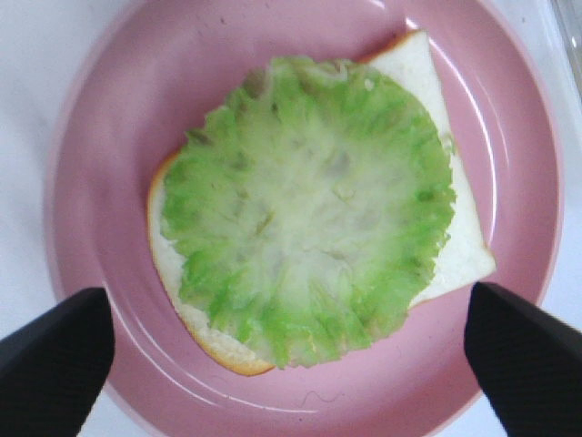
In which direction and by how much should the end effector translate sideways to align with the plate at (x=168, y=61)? It comes to 44 millimeters to the left.
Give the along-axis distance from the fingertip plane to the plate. 74 millimeters in the pointing direction.
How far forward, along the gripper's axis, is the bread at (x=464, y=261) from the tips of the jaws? 71 millimeters along the approach axis.
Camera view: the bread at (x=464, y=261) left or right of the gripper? Looks like right.
